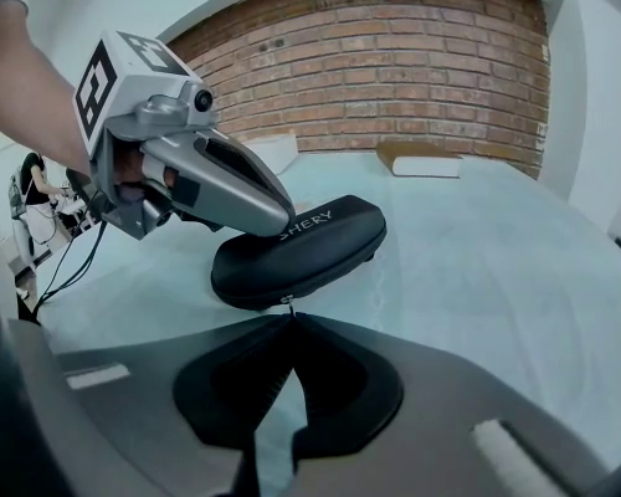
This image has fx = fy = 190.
How much more distant from the viewpoint is the spot at [297, 52] than the spot at [174, 113]? Answer: The spot at [297, 52] is more remote from the camera than the spot at [174, 113] by 38.8 centimeters.
For this image, determine the depth of the spot at [283, 137]. Answer: Along the camera's viewing axis, the spot at [283, 137] is 53.4 centimeters out.
Tell me how far into the scene the spot at [217, 165] sits, measured from the camera. Answer: The spot at [217, 165] is at a depth of 10.7 centimeters.
In this photo, does the spot at [456, 101] lie less than 19 centimeters from the point the shot was taken from? Answer: No.
How far does the camera sit from the spot at [225, 178]? Answer: The camera sees the spot at [225, 178] at a depth of 10.3 centimeters.
Is the spot at [242, 225] less than 26 centimeters out from the lens? Answer: Yes.
